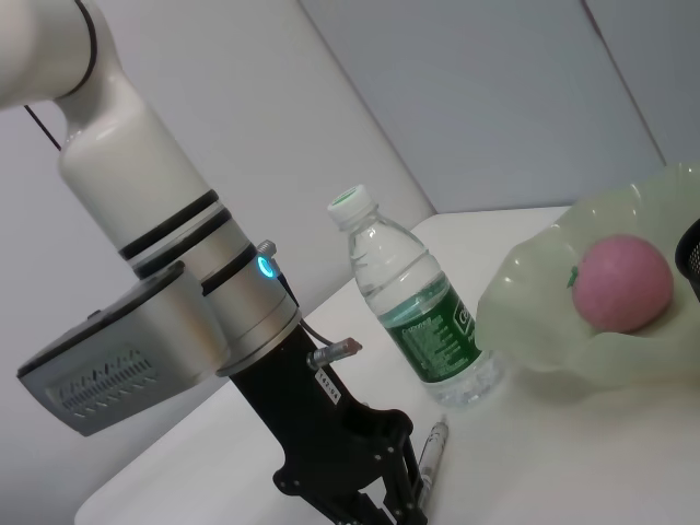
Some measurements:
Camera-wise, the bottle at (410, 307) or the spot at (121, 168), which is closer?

The spot at (121, 168).

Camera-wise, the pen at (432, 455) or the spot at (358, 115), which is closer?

The pen at (432, 455).

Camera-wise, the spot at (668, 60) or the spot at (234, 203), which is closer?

The spot at (668, 60).

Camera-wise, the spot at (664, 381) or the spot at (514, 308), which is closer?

The spot at (664, 381).

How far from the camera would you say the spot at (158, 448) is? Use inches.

31.1 inches.

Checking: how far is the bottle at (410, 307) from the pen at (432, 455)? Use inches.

4.0 inches.

